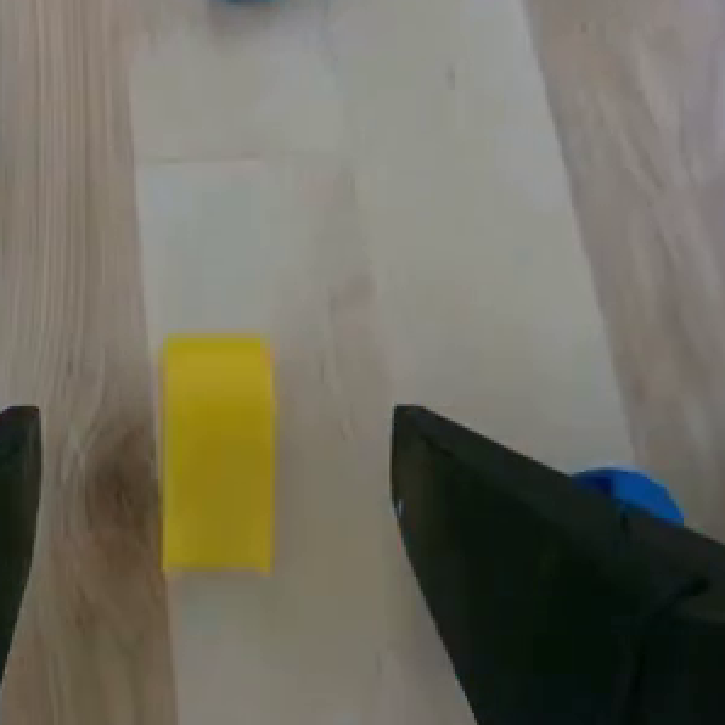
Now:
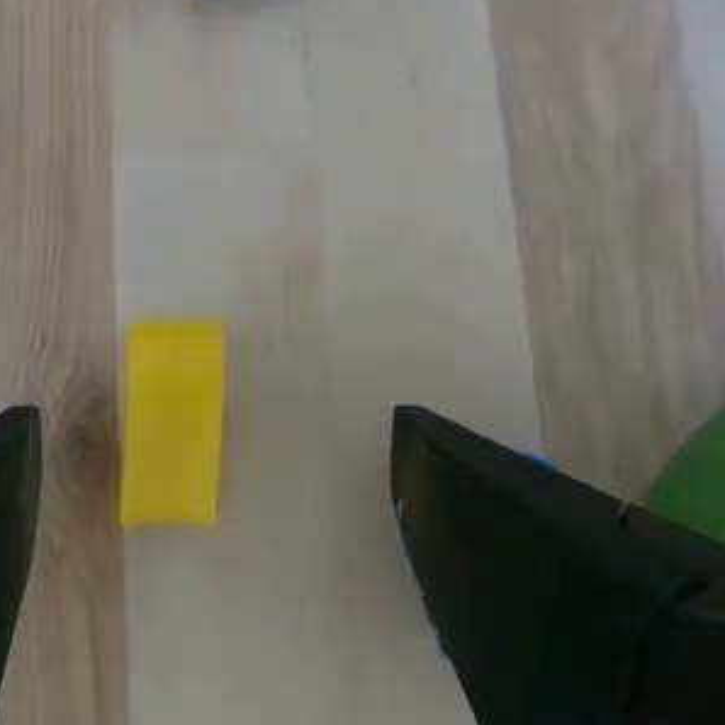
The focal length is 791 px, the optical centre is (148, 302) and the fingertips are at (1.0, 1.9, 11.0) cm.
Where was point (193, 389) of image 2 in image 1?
[236, 412]
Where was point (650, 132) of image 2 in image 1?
[715, 119]
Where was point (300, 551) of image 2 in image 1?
[367, 598]
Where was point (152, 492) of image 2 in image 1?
[194, 532]
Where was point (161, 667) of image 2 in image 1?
out of view
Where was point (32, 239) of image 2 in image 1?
[53, 263]
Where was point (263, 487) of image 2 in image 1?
[321, 527]
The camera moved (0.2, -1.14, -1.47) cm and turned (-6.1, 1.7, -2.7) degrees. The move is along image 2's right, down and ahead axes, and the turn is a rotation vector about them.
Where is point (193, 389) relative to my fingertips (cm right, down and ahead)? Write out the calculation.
Same point in image 1: (236, 412)
Lens distortion: small
Corrected for the turn = (236, 412) rotated by (6.1, -1.7, 2.7) degrees = (208, 330)
Parallax in y = 330 - 389 = -59 px
Pixels from centre = 330 - 302 = 28 px
Depth = (focal length * move down - pixels from centre * move ahead) / parallax = (791 * (-1.14) - 28 * (-1.47)) / (-59) = (-901.74 - (-41.16)) / (-59) = -860.58 / (-59) = 14.6 cm
Right of the camera = (x - centre x) * depth / focal length = (193 - 148) * 14.6 / 791 = 0.8 cm
Down from the camera = (y - centre y) * depth / focal length = (389 - 302) * 14.6 / 791 = 1.6 cm
From the fingertips = (right, down, depth) - fingertips = (0.8, 1.6, 14.6) - (1.0, 1.9, 11.0) = (-0.2, -0.3, 3.6) cm
Is that point where the fingertips would close? no
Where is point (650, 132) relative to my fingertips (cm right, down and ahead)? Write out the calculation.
Same point in image 1: (715, 119)
Lens distortion: small
Corrected for the turn = (715, 119) rotated by (6.1, -1.7, 2.7) degrees = (706, 60)
Parallax in y = 60 - 132 = -72 px
Pixels from centre = 60 - 302 = -242 px
Depth = (focal length * move down - pixels from centre * move ahead) / parallax = (791 * (-1.14) - (-242) * (-1.47)) / (-72) = (-901.74 - 355.74) / (-72) = -1257.48 / (-72) = 17.5 cm
Right of the camera = (x - centre x) * depth / focal length = (650 - 148) * 17.5 / 791 = 11.1 cm
Down from the camera = (y - centre y) * depth / focal length = (132 - 302) * 17.5 / 791 = -3.8 cm
From the fingertips = (right, down, depth) - fingertips = (11.1, -3.8, 17.5) - (1.0, 1.9, 11.0) = (10.1, -5.7, 6.5) cm
Is that point where the fingertips would close? no
